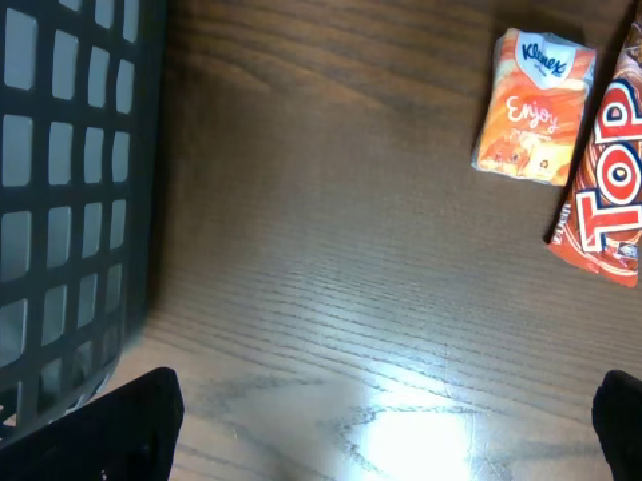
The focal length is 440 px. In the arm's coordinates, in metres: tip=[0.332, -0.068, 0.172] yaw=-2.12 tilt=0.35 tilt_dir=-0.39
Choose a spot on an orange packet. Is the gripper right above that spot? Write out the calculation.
Orange packet: at (543, 64)
Spot straight below the gripper: (400, 261)
Offset right in the picture ≈ 0.073 m
Offset up in the picture ≈ 0.110 m
Picture right, in the arm's axes = (cos(yaw), sin(yaw)) = (cos(-2.12), sin(-2.12)) = (-0.522, -0.853)
Picture up, in the arm's axes = (-sin(yaw), cos(yaw)) = (0.853, -0.522)
Move = offset right × picture right + offset up × picture up = 0.073 × (-0.522, -0.853) + 0.110 × (0.853, -0.522) = (0.056, -0.120) m
New position = tip + move = (0.332, -0.068) + (0.056, -0.120) = (0.388, -0.188) m
Length of the move = √(0.056² + (-0.120)²) = 0.132 m
Lined up (within 0.02 m)? 0.132 ≥ 0.02, so no
